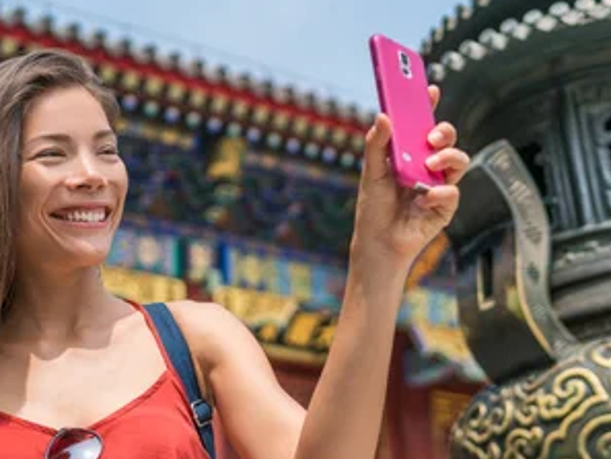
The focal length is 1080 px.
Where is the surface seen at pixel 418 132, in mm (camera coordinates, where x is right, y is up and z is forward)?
(105, 90, 1017)

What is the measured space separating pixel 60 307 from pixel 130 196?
5900 mm

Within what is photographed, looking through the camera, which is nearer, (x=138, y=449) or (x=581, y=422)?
(x=138, y=449)

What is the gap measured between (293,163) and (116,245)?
1.29 meters

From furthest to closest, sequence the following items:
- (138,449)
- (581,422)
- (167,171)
(167,171)
(581,422)
(138,449)

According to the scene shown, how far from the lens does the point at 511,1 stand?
152 inches

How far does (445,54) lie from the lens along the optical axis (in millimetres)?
3988

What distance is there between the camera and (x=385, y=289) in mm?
1003

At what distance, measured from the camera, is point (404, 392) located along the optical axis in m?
8.47

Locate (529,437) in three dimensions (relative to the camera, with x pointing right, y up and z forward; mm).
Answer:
(623, -579, 3081)

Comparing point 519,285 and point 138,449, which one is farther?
point 519,285

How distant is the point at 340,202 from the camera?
7.62 meters

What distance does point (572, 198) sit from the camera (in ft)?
11.9

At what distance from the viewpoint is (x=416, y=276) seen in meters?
7.79

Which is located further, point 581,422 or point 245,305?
point 245,305

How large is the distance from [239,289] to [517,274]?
158 inches

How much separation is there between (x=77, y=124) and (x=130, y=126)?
5393 millimetres

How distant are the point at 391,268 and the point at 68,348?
1.29 ft

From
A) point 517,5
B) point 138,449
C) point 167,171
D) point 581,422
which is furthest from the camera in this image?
point 167,171

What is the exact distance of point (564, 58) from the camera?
3.73 m

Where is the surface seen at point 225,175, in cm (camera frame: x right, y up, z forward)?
(-51, 34, 686)

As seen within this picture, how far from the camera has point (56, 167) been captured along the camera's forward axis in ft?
3.81

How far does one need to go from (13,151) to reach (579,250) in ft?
8.54
